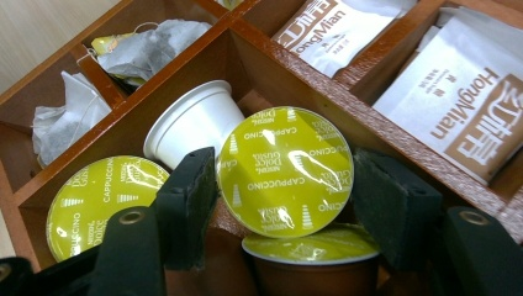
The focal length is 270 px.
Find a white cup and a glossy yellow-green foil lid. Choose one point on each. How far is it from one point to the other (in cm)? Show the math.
White cup: pixel (195, 126), depth ≈ 11.0 cm
Glossy yellow-green foil lid: pixel (116, 184), depth ≈ 11.8 cm
Gap in the image plane ≈ 4.5 cm
Depth gap = 11.8 − 11.0 = 0.8 cm
Total distance = √(gap in the image plane² + depth gap²) = √(4.5² + 0.8²) = 4.6 cm
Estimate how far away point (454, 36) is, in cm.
10.4
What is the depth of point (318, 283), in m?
0.08
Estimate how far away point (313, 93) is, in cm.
10.4
